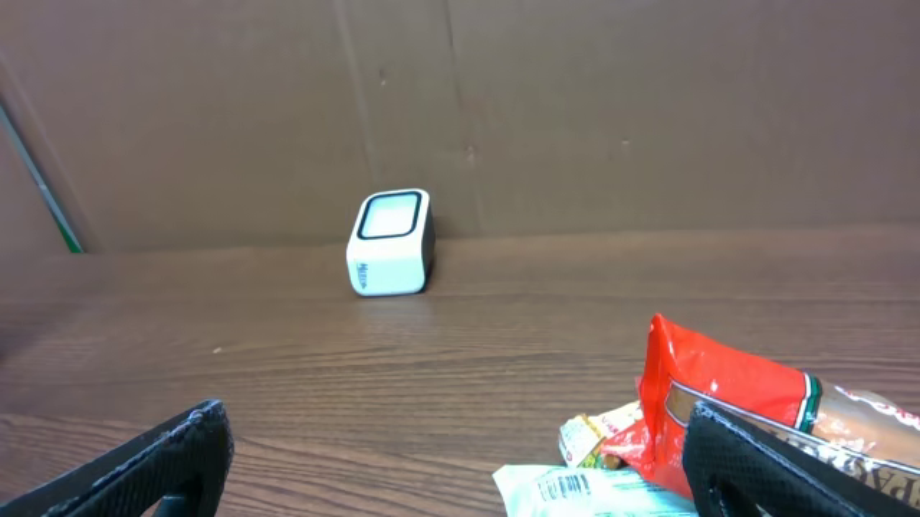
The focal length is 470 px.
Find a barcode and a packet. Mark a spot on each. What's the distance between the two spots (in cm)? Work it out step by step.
Barcode: at (564, 487), depth ~ 21.4 cm
Packet: at (838, 422), depth ~ 17.8 cm
Offset in the image plane ~ 10.7 cm
Depth offset = 21.4 - 17.8 = 3.6 cm
Total distance = sqrt(offset in the image plane**2 + depth offset**2) = sqrt(10.7**2 + 3.6**2) = 11.3 cm
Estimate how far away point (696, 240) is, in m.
0.55
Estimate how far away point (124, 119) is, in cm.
74.9
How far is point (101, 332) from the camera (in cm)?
57.4
